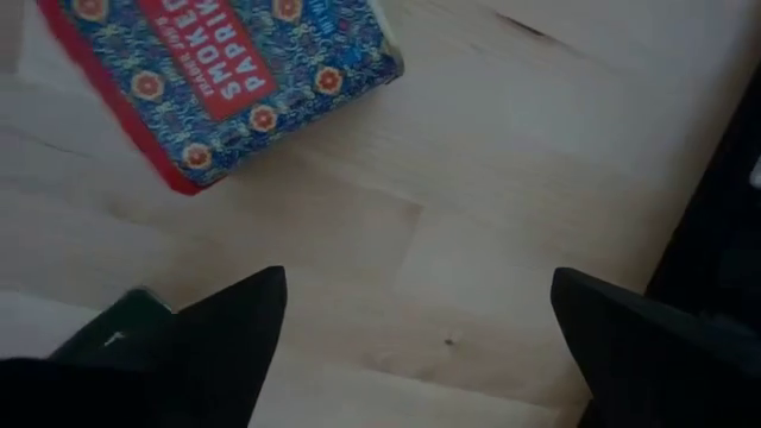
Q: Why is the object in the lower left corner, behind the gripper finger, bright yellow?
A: It isn't yellow; it's dark green.
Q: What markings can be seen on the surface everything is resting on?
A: The pale wooden surface shows wood grain, a few dark streaks and a small dark knot.
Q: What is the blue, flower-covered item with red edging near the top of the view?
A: It's a container of Trader Joe's smoked paprika.
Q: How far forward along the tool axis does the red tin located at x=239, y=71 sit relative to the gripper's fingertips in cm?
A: The forward distance from the fingertips along the gripper's axis to the red tin located at x=239, y=71 is 2.1 cm.
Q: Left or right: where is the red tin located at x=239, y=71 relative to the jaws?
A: Relative to the end effector, the red tin located at x=239, y=71 falls on the left.
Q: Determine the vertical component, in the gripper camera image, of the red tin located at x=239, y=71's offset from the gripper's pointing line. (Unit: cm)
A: Aligning the fingers with the red tin located at x=239, y=71, as seen in the wrist camera, takes a vertical move of 5.5 cm up.
